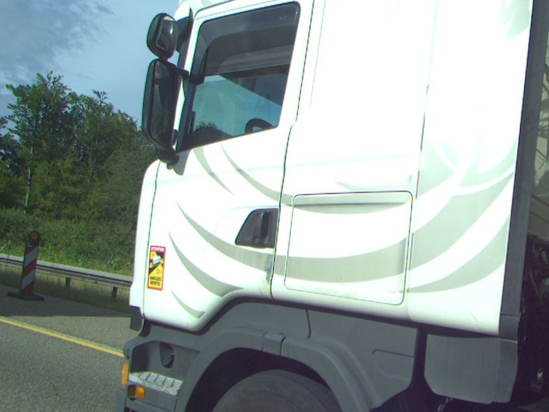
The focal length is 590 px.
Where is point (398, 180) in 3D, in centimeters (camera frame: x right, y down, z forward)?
(54, -11, 257)

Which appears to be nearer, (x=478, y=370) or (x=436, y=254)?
(x=436, y=254)

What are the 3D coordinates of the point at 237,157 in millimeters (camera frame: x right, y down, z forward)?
(-179, -235, 3216)

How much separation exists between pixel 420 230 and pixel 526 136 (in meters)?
0.56

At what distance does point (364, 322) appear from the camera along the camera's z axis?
8.51 ft

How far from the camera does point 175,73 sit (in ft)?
10.5

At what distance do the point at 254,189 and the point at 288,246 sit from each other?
1.27 feet

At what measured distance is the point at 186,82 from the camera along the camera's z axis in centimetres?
341

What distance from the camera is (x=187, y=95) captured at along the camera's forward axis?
334cm

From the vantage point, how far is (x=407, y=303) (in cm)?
245

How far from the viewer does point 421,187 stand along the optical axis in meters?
2.49

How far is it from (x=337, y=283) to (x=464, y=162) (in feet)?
2.54

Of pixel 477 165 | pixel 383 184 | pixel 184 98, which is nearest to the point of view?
pixel 477 165

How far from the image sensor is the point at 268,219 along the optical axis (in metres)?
3.03

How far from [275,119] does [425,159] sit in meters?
0.84

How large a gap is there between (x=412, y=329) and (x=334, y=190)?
0.73 m

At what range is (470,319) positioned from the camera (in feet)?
7.32

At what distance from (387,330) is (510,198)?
76 centimetres

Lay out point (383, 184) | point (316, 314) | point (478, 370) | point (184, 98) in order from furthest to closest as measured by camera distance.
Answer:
point (478, 370) → point (184, 98) → point (316, 314) → point (383, 184)

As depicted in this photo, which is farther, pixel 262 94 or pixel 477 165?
pixel 262 94

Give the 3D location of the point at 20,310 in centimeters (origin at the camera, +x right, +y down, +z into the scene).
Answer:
(-475, 195, 1220)

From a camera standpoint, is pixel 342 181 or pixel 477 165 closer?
pixel 477 165

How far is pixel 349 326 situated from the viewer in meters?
2.64
